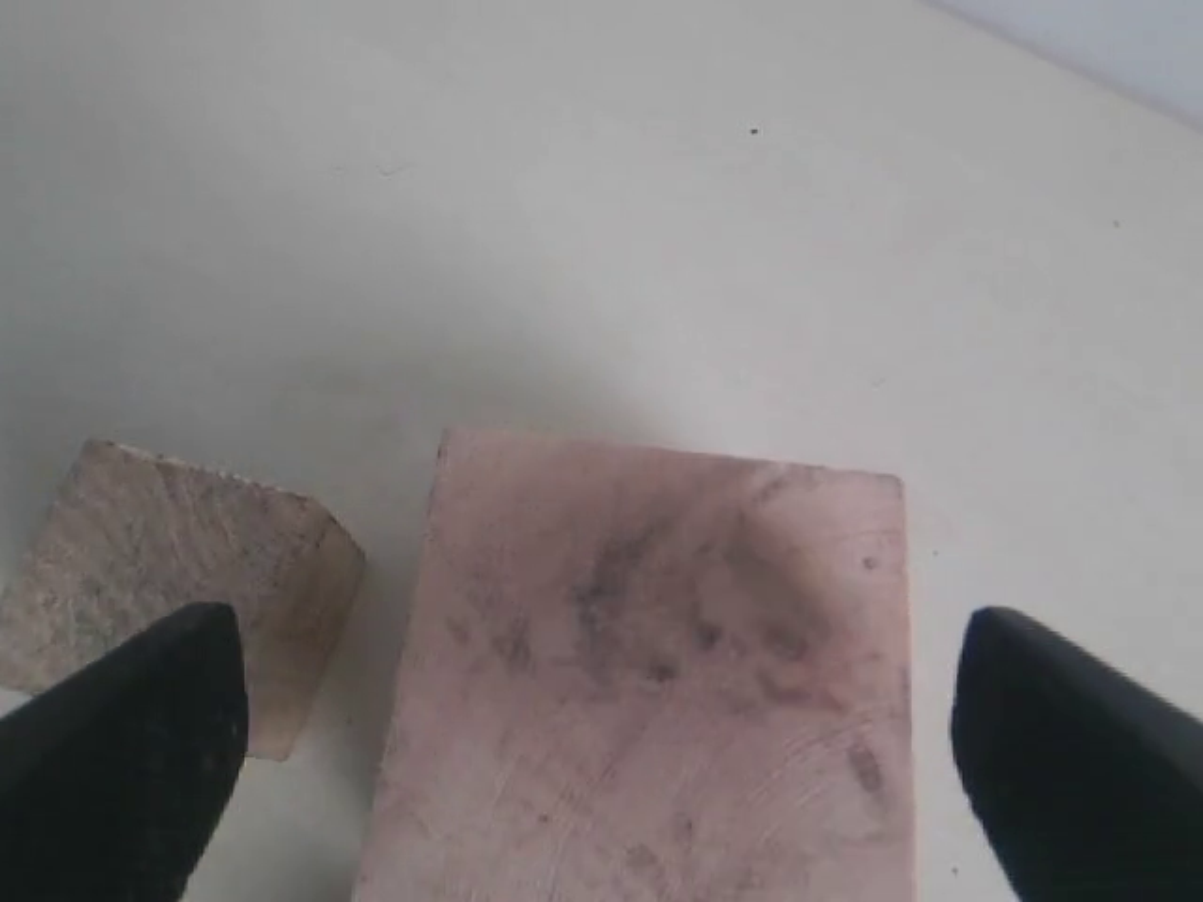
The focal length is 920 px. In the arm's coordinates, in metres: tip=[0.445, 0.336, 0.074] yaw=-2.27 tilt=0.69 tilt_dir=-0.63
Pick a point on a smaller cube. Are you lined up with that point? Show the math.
Smaller cube: pixel (179, 574)
Spot straight below the gripper: (613, 685)
Gap right in the image ≈ -0.085 m
Gap up in the image ≈ 0.020 m
Image right, in the arm's axes = (cos(yaw), sin(yaw)) = (cos(-2.27), sin(-2.27)) = (-0.644, -0.765)
Image up, in the arm's axes = (-sin(yaw), cos(yaw)) = (0.765, -0.644)
Move = gap right × image right + gap up × image up = -0.085 × (-0.644, -0.765) + 0.020 × (0.765, -0.644) = (0.070, 0.052) m
New position = tip + move = (0.445, 0.336) + (0.070, 0.052) = (0.515, 0.388) m
Length of the move = √(0.070² + 0.052²) = 0.087 m
Lined up (within 0.02 m)? 0.087 ≥ 0.02, so no
